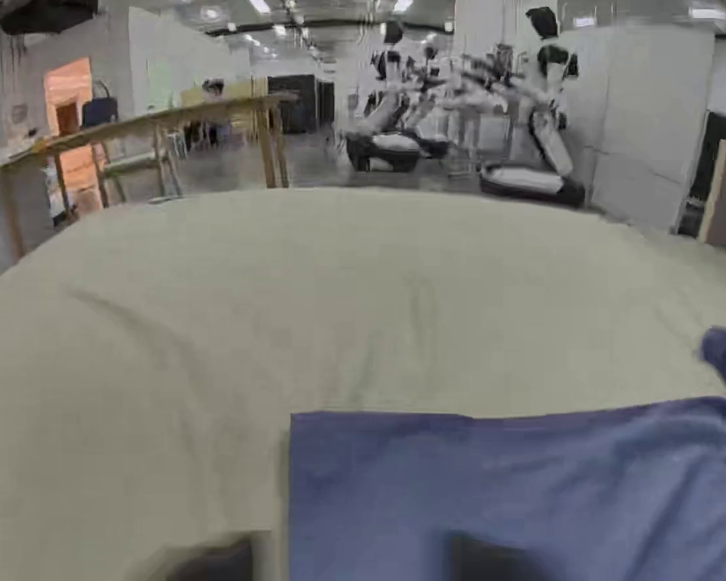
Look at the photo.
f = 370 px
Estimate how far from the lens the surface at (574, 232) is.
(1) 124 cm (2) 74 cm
2
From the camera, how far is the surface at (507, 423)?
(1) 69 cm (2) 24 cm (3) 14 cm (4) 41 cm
2
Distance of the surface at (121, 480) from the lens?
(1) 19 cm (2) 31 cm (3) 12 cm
1
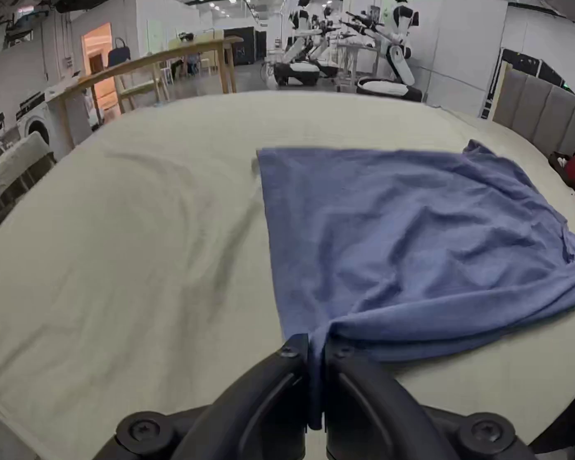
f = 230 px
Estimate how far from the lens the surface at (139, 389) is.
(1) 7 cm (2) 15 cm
2
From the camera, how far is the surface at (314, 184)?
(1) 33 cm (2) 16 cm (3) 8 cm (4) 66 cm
1
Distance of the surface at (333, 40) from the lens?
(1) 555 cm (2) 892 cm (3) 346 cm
3
